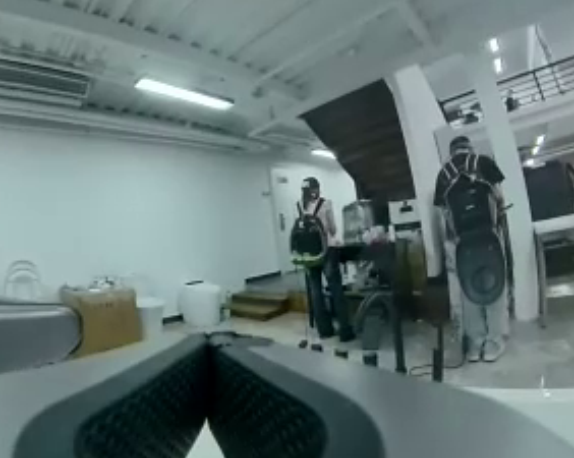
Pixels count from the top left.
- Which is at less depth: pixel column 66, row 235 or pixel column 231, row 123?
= pixel column 66, row 235
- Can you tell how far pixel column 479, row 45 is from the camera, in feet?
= 8.5
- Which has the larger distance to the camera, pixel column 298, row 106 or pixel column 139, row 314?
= pixel column 298, row 106
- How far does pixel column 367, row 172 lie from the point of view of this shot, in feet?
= 16.5
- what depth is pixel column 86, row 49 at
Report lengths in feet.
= 6.8
